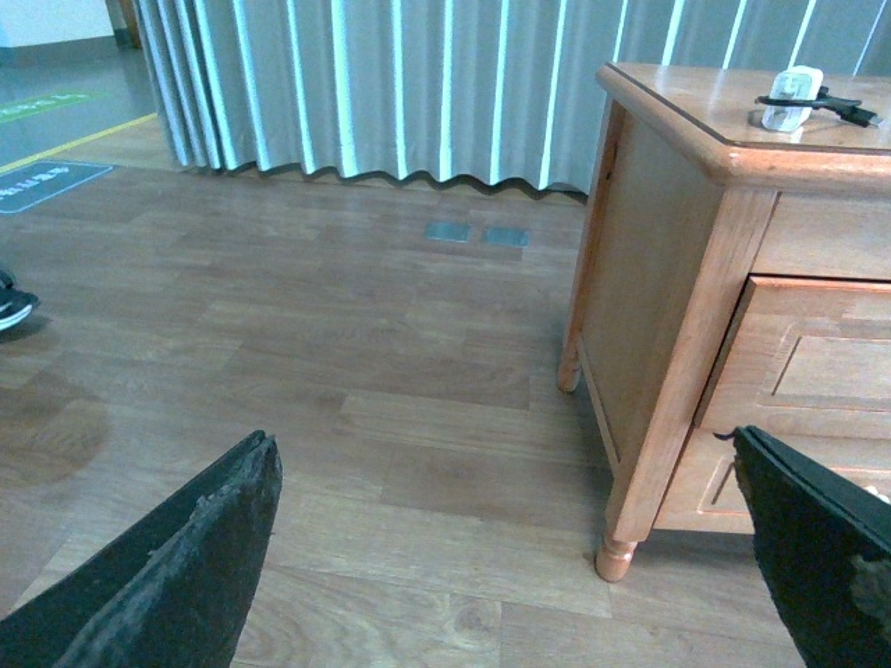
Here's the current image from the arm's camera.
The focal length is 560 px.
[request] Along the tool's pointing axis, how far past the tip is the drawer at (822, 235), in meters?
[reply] Approximately 0.303 m
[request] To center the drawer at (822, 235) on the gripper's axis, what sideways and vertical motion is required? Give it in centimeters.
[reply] Right 26.3 cm, down 6.6 cm
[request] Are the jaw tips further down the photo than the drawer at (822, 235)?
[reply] Yes
